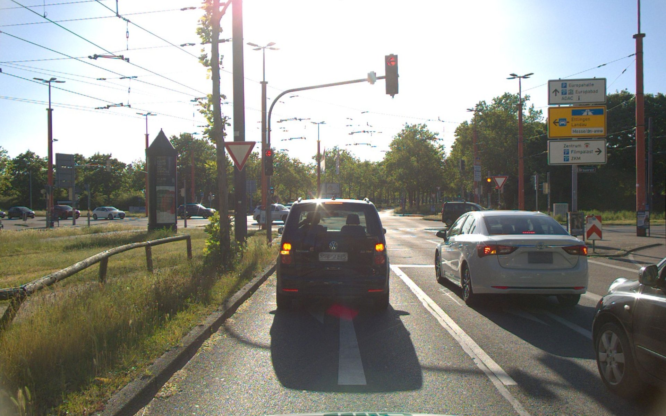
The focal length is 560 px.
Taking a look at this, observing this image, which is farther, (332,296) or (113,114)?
(113,114)

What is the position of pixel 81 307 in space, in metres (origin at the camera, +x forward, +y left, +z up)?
(5.23, 2.40, -0.92)

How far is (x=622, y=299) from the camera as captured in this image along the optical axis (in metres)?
4.73

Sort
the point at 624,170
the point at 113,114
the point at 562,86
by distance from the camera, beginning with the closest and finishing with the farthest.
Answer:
the point at 562,86, the point at 113,114, the point at 624,170

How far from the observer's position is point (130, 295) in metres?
7.76

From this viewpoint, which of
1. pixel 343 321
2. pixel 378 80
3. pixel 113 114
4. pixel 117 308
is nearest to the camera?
pixel 117 308

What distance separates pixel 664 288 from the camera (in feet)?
14.0

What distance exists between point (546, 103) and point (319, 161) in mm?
58212

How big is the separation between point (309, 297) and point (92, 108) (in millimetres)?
17312

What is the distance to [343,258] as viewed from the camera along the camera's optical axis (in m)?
8.00

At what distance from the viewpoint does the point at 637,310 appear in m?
4.53

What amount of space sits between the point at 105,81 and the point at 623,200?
62974mm

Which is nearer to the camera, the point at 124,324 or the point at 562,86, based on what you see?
the point at 124,324

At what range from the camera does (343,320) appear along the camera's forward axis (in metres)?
7.60

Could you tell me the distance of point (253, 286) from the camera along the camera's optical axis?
9.87m

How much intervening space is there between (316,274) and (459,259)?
9.76 feet

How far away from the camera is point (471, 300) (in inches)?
353

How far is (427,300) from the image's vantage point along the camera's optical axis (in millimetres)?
9194

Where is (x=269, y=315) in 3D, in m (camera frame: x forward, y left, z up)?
(7.98, 0.99, -1.50)

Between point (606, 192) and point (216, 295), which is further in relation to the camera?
point (606, 192)

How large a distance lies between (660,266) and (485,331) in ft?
10.1

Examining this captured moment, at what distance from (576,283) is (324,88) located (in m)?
11.4

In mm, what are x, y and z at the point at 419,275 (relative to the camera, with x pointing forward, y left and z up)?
(12665, -1836, -1526)
